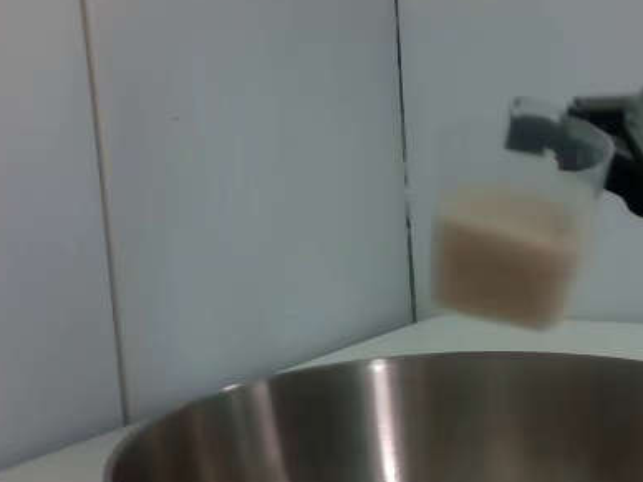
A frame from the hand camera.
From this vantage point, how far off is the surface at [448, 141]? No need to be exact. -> Roughly 98cm from the viewpoint.
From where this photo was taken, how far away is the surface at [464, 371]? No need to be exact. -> Depth: 40cm.
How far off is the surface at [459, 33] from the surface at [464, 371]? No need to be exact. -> approx 61cm
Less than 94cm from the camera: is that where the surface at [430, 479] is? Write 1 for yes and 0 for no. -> 1
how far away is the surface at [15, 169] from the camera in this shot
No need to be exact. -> Approximately 61cm.
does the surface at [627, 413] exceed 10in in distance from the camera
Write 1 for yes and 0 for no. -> 1
